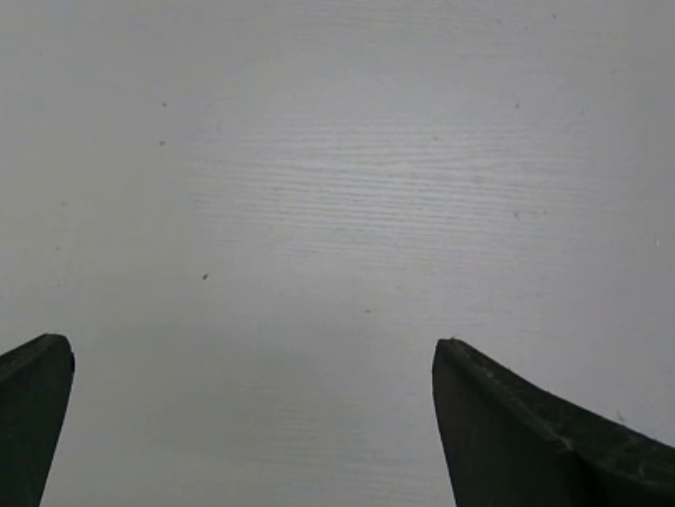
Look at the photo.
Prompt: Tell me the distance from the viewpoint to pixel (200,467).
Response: around 414mm

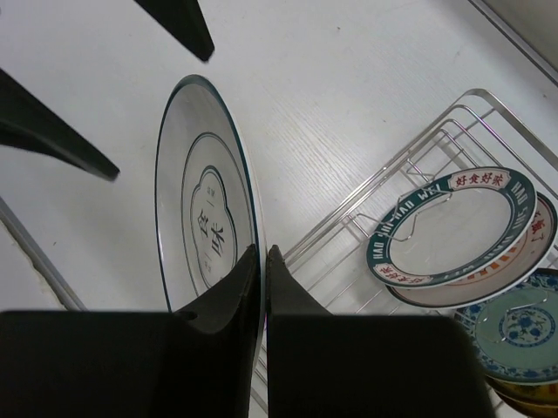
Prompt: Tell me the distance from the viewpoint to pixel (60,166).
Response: around 485mm

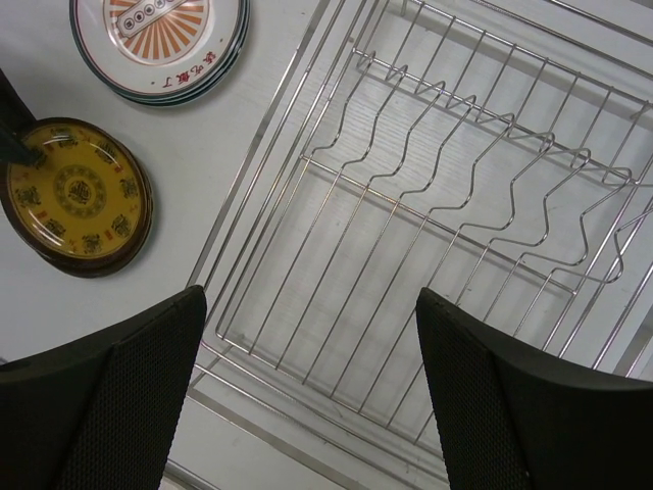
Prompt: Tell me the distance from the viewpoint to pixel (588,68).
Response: around 359mm

